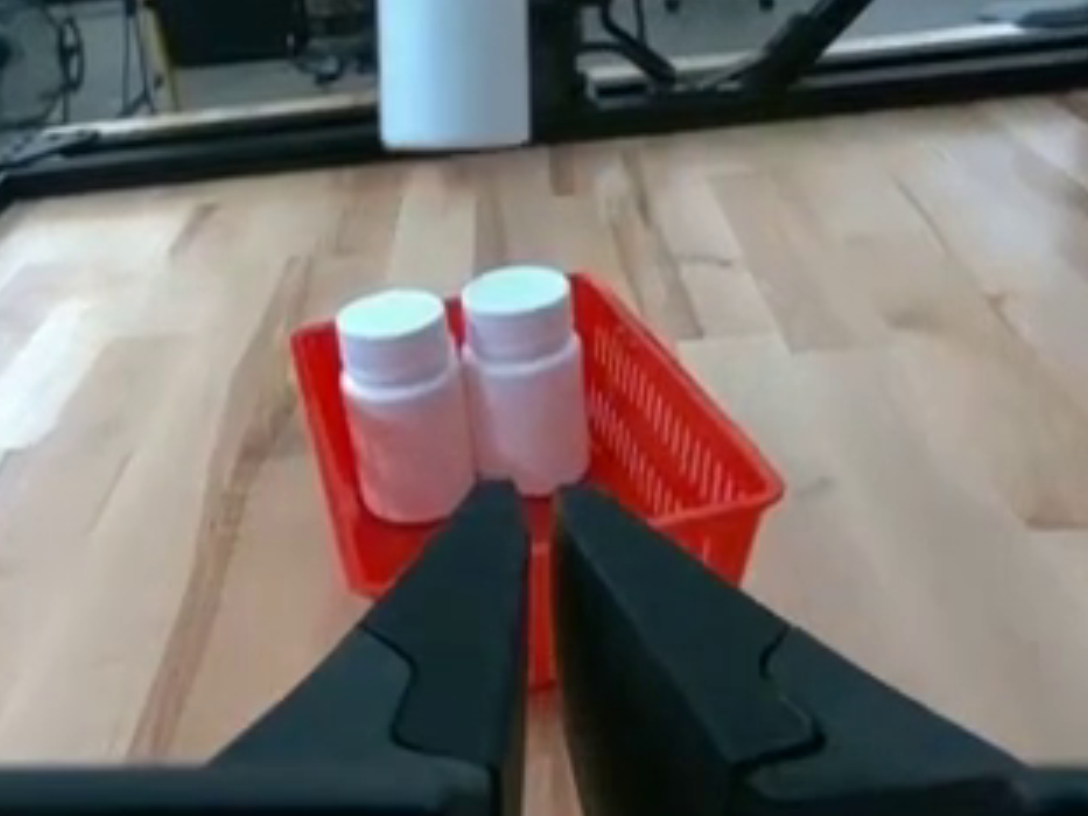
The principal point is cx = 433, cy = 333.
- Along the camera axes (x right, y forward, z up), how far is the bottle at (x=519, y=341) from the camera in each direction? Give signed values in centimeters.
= 2.8, 37.4, -0.3
